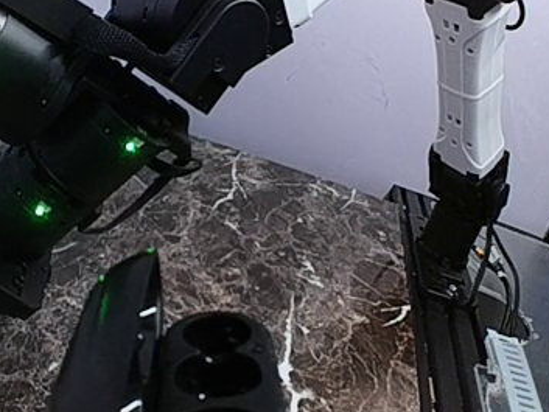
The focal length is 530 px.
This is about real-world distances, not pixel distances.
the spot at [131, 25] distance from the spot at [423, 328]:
0.39 m.
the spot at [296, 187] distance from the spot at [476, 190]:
0.25 m.
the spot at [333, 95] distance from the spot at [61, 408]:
0.76 m.
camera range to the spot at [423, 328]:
0.49 m.
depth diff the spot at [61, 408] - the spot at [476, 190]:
-0.46 m.
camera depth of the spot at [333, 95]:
0.79 m.
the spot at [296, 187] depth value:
0.70 m.
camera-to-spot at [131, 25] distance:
0.24 m.
